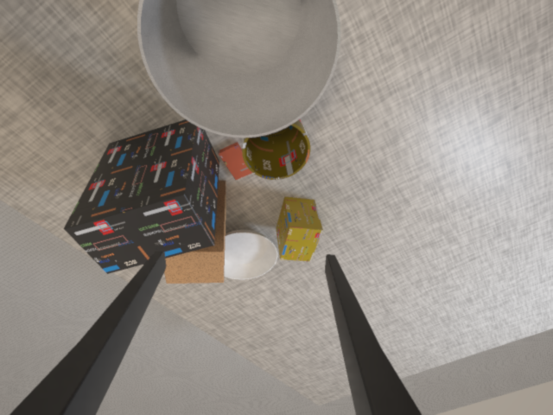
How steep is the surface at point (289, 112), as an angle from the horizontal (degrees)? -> 89
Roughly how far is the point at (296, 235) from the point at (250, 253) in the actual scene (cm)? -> 17.1
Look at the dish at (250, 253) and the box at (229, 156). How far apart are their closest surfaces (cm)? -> 10.8
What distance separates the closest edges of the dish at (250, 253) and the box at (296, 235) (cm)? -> 1.3
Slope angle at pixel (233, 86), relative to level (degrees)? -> 84
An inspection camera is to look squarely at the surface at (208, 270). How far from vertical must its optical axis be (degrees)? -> 0
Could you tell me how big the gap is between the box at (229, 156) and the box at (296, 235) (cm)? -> 8.3
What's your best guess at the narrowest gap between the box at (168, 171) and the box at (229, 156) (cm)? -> 0.5
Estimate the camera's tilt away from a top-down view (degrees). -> 41
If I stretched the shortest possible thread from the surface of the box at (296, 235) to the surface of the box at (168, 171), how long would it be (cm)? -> 13.9
